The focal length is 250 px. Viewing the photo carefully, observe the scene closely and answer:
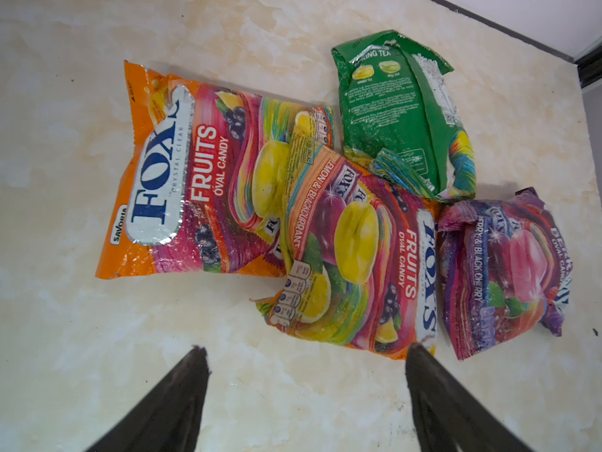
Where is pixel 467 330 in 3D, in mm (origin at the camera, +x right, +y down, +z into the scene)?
(131, 76, 198)

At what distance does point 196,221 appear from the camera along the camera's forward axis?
0.16m

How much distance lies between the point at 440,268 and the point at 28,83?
341mm

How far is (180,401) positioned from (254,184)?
118mm

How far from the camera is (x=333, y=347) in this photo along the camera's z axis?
193mm

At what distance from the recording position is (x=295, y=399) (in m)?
0.18

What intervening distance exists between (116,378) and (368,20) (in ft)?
1.17

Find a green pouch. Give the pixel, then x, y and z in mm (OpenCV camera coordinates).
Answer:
[400, 113], at (81, -86, 202)

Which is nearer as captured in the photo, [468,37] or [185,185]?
[185,185]

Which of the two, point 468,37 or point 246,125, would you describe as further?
point 468,37

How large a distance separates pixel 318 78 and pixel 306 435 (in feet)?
0.88

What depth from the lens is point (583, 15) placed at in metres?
0.33

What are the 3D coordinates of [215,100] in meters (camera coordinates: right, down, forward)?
(-0.056, -0.077, 0.164)

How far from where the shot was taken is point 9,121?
168 millimetres

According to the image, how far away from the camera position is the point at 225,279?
7.21 inches

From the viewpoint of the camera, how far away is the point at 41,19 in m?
0.18

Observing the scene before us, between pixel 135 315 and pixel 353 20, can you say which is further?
pixel 353 20

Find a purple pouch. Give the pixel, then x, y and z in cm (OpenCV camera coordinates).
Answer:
(501, 269), at (15.2, 3.1, 19.0)

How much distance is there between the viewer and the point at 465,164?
0.22m
